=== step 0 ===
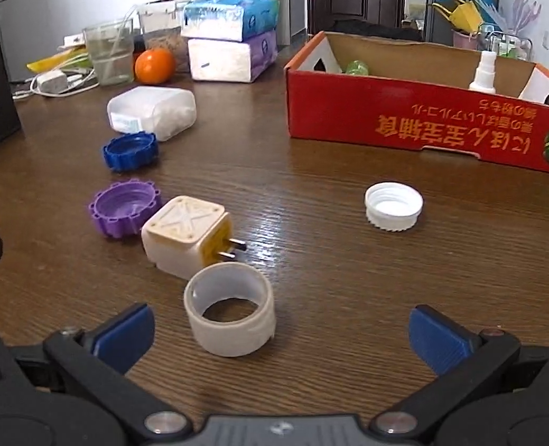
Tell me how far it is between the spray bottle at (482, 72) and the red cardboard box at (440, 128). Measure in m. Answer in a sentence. It comes to 0.083 m.
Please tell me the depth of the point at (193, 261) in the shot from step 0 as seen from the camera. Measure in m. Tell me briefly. Looks like 0.221 m.
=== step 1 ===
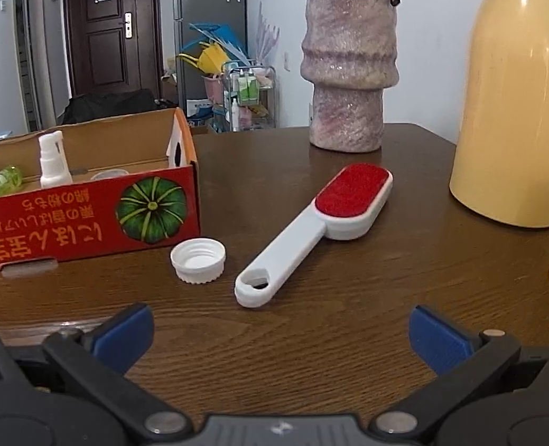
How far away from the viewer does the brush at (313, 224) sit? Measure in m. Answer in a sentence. I'd estimate 0.322 m.
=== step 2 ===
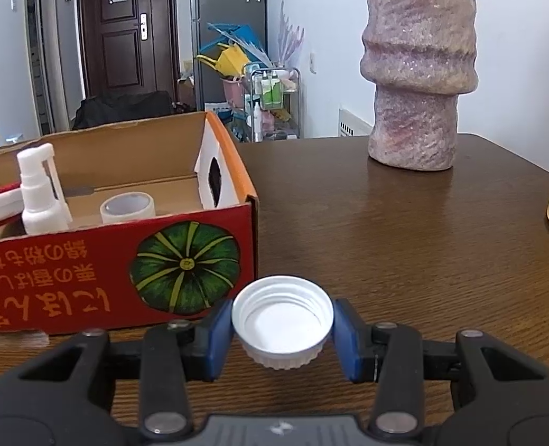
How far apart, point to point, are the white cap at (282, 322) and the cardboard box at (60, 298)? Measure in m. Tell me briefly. Just about 0.138 m.
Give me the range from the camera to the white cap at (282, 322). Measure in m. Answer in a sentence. The white cap at (282, 322) sits about 0.126 m away.
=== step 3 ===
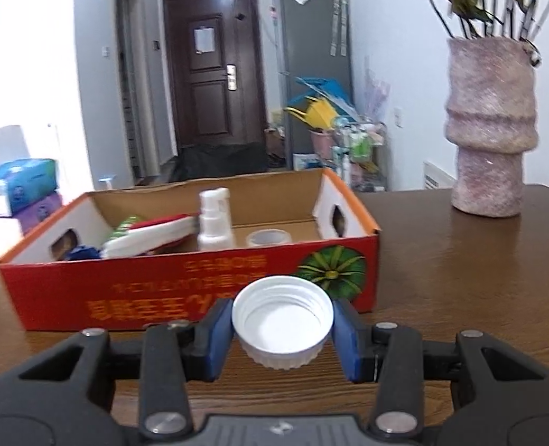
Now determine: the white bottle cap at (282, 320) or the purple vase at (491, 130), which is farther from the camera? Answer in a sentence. The purple vase is farther.
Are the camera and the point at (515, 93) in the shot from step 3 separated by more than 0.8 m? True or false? false
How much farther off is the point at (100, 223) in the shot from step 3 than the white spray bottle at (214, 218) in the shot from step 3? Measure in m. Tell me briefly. Looks like 0.167 m.
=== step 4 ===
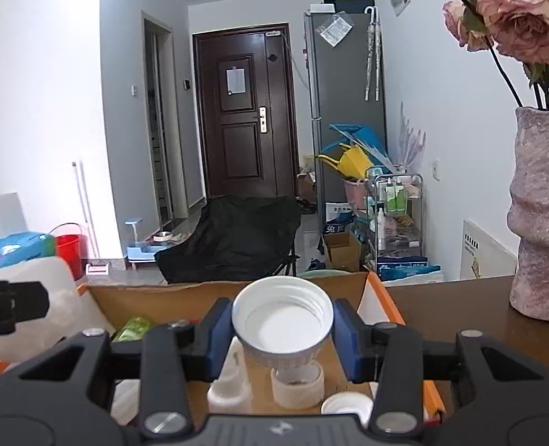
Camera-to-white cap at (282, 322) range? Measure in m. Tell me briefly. Close to 0.130 m.
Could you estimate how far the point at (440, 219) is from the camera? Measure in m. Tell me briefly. 1.669 m.
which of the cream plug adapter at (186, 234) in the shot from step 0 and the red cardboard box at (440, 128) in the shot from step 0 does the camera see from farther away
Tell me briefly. The red cardboard box.
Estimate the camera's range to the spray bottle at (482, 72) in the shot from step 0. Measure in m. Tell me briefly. 0.335 m or so.
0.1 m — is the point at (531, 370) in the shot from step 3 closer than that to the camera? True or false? true
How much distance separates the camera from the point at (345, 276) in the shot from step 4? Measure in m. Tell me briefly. 0.408 m or so.
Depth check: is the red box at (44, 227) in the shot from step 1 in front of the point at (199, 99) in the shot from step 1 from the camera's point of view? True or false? true
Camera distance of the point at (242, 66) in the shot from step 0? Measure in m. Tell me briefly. Approximately 0.531 m.
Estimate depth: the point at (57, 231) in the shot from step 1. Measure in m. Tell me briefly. Somewhere near 0.291 m.
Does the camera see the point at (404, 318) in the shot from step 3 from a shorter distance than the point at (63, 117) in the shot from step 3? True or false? true
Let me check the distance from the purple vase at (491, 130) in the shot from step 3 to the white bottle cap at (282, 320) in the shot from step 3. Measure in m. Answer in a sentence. My estimate is 0.432 m.
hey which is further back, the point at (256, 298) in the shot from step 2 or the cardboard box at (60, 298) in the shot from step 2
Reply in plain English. Probably the cardboard box at (60, 298) in the shot from step 2.
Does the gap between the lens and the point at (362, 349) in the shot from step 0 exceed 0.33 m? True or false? false
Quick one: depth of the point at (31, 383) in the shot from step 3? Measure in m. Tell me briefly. Somewhere near 0.060 m.
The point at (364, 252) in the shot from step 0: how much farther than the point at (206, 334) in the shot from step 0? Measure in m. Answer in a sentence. That's about 0.066 m.
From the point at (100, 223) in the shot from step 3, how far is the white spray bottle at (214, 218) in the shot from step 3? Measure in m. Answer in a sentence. It's about 0.249 m.
